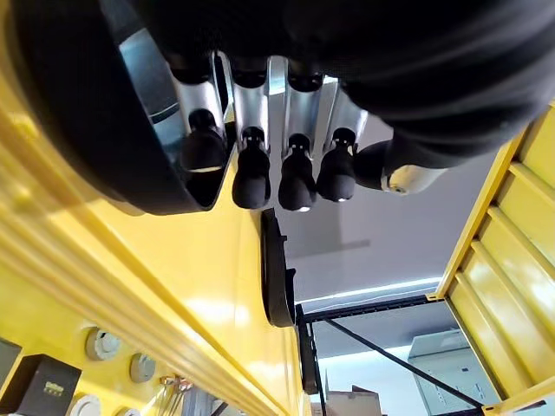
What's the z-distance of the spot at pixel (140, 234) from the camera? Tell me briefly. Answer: The camera is 168 mm from the spot at pixel (140, 234).
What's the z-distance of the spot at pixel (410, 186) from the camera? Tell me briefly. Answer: The camera is 99 mm from the spot at pixel (410, 186).
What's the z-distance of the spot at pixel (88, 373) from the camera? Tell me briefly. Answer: The camera is 619 mm from the spot at pixel (88, 373).
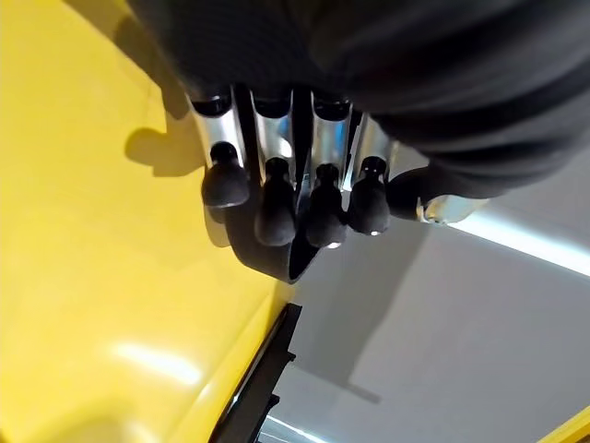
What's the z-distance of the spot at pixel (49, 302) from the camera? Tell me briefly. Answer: The camera is 98 mm from the spot at pixel (49, 302).
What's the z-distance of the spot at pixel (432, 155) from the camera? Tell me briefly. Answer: The camera is 71 mm from the spot at pixel (432, 155).
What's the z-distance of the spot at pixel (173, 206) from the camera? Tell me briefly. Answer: The camera is 136 mm from the spot at pixel (173, 206).
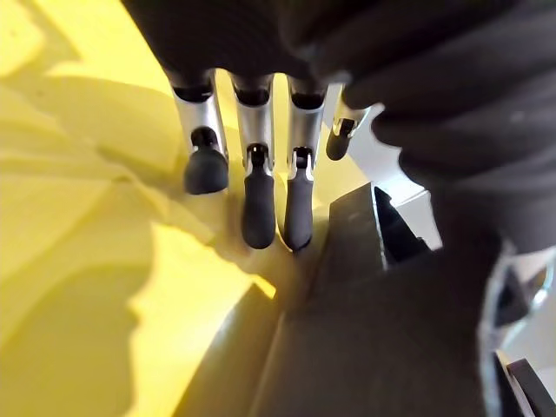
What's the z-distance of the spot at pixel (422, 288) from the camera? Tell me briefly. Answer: The camera is 66 mm from the spot at pixel (422, 288).
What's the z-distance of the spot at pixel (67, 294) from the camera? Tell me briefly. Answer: The camera is 67 mm from the spot at pixel (67, 294).
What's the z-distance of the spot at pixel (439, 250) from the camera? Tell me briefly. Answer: The camera is 75 mm from the spot at pixel (439, 250).
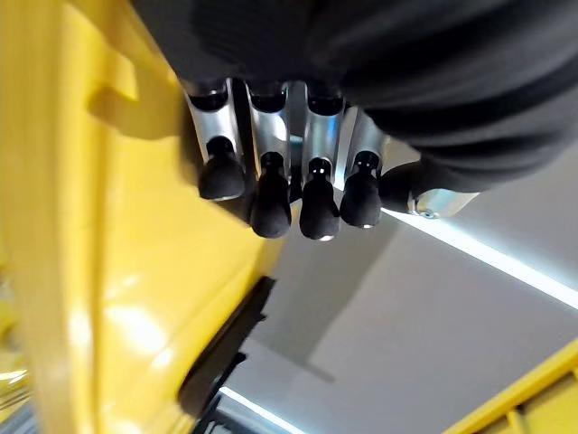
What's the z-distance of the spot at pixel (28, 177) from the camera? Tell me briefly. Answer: The camera is 93 mm from the spot at pixel (28, 177).
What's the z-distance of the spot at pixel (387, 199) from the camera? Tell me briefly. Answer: The camera is 120 mm from the spot at pixel (387, 199).
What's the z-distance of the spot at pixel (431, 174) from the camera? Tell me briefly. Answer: The camera is 89 mm from the spot at pixel (431, 174).
